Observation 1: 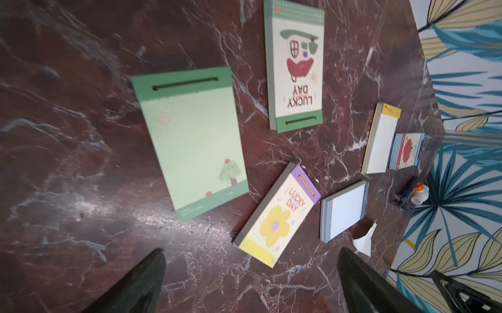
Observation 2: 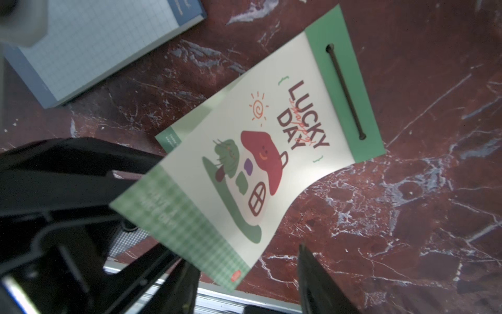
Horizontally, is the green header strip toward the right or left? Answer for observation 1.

left

